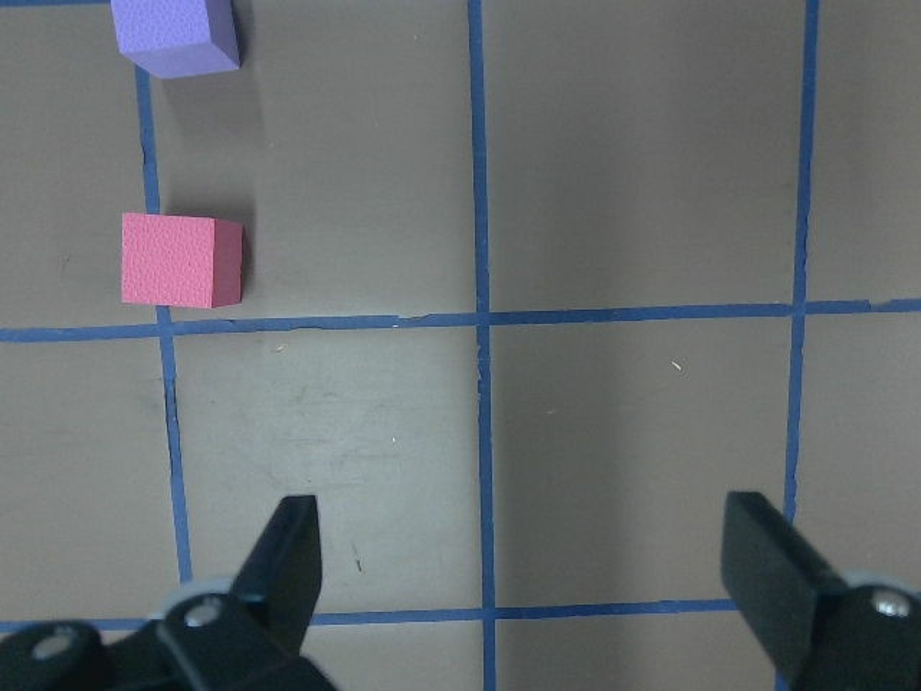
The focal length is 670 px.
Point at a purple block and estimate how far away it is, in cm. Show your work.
Position in the image: (170, 36)
Edge pixels: (117, 39), (235, 39)
Apparent span = 235 − 117 = 118 px
True span ≈ 7.6 cm
Depth = focal length × true span ÷ apparent span = 670 × 7.6 ÷ 118 = 43.2 cm
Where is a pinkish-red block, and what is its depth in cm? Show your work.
Position in the image: (180, 259)
Edge pixels: (179, 306), (184, 218)
Apparent span = √((184 − 179)² + (306 − 218)²) = 88 px
True span ≈ 5.8 cm
Depth = focal length × true span ÷ apparent span = 670 × 5.8 ÷ 88 = 44.2 cm
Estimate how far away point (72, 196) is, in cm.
49.3
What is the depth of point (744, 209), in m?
0.502
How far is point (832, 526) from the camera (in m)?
0.539
